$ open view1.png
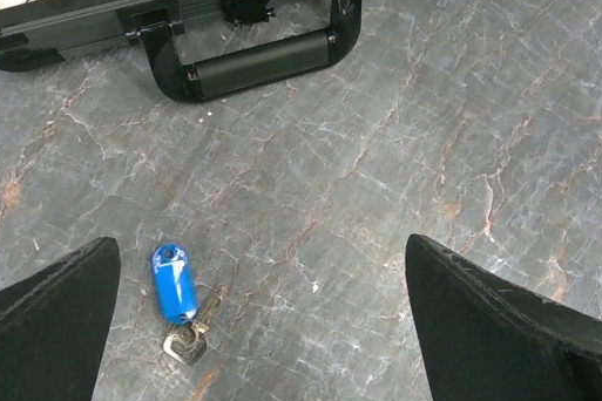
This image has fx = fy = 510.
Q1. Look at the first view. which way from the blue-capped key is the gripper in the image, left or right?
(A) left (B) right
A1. B

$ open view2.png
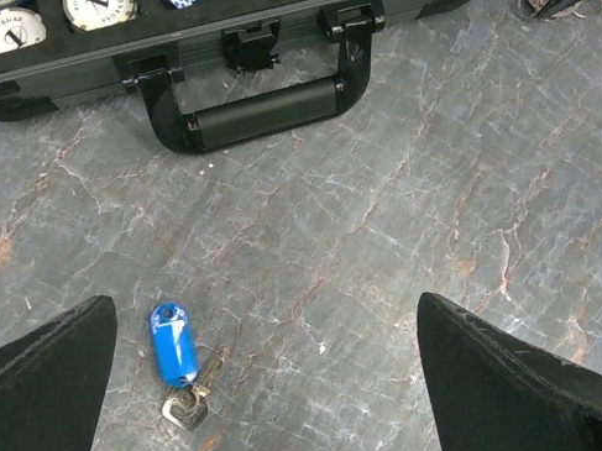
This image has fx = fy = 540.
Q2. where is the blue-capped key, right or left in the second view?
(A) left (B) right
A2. A

